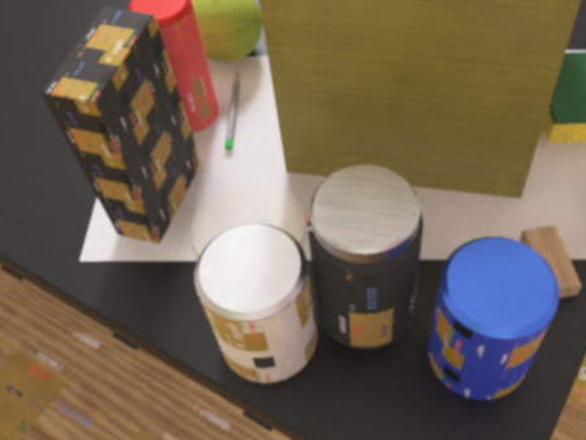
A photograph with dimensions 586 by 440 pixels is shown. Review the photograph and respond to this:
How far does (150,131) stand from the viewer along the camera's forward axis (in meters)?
0.539

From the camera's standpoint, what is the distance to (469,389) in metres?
0.476

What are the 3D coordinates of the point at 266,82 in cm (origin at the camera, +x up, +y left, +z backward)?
(13.9, 2.7, -70.0)

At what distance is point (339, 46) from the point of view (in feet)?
1.625

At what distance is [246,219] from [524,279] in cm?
26.0

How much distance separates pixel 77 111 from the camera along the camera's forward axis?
47.2 centimetres

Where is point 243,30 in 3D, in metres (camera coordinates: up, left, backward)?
(0.186, 0.048, -0.675)

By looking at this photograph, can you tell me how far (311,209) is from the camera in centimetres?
43.3

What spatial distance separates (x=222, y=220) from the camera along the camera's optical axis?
600 mm

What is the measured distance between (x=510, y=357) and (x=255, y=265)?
0.173m

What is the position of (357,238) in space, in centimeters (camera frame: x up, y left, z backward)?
(-1.1, -4.0, -41.6)

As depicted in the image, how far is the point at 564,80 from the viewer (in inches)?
24.49

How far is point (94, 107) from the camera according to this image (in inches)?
18.19

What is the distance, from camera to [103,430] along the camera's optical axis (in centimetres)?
132.6

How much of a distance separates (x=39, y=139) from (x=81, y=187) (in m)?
0.082
